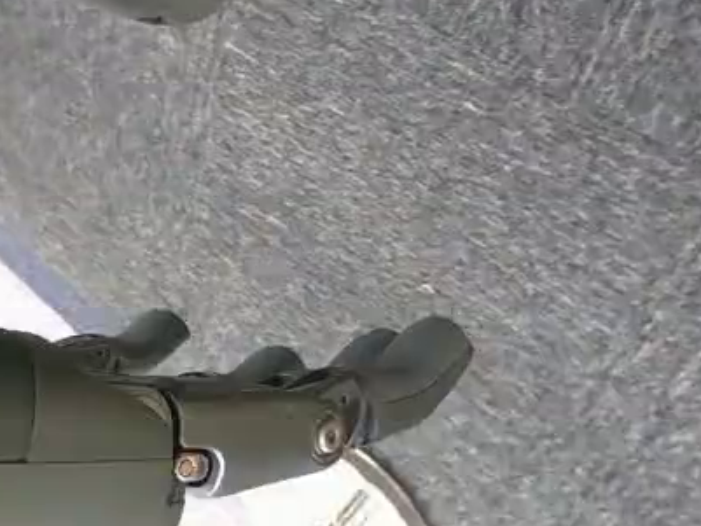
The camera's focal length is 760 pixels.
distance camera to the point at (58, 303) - 128 centimeters.
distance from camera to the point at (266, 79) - 81 centimeters.
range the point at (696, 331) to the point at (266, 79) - 48 centimeters.
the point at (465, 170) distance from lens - 73 centimeters.
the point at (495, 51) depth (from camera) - 66 centimeters.
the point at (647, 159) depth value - 63 centimeters.
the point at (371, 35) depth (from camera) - 72 centimeters.
